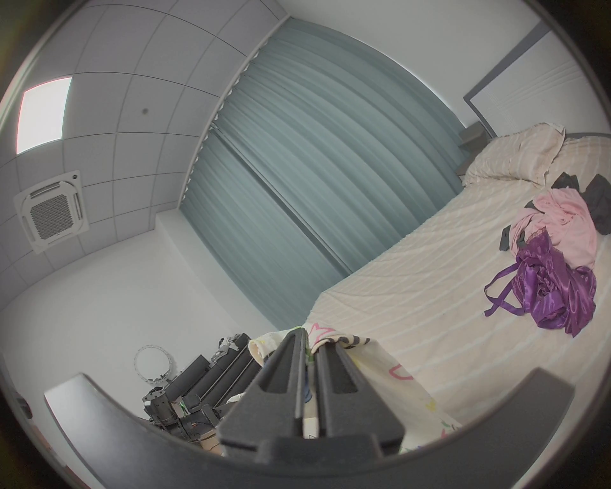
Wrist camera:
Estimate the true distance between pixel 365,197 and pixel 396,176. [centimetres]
31.9
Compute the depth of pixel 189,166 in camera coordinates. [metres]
2.065
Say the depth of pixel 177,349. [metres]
1.637
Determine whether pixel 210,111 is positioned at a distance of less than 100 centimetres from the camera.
nope
